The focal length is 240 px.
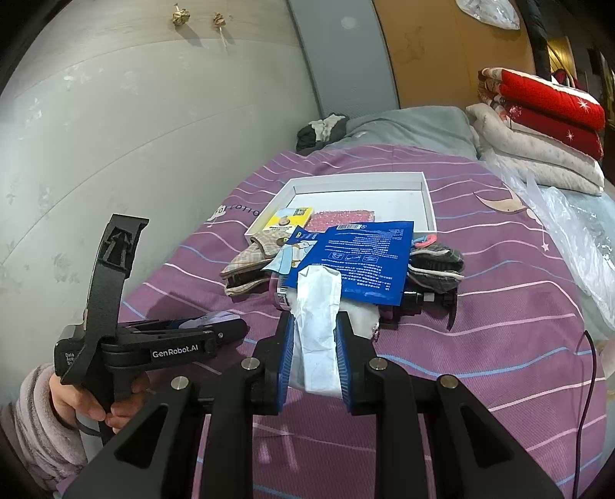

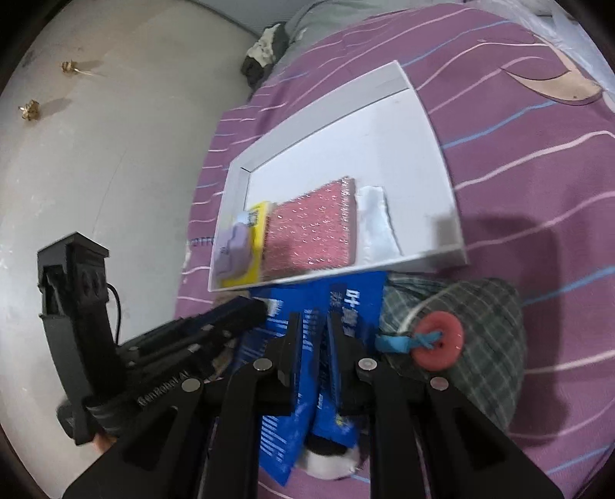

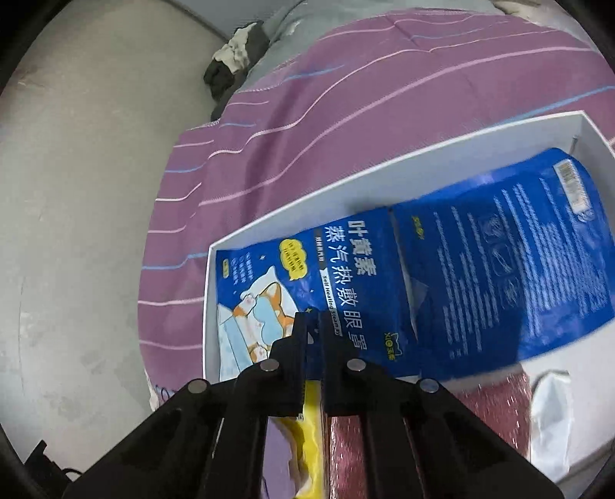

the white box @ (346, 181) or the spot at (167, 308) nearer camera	the white box @ (346, 181)
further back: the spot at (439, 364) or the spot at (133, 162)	the spot at (133, 162)
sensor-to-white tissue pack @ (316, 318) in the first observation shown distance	0.12 m
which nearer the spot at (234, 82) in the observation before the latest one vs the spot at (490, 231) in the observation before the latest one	the spot at (490, 231) in the observation before the latest one
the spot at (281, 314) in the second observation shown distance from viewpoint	0.16 m
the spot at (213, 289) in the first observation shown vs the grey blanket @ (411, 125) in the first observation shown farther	the grey blanket @ (411, 125) in the first observation shown
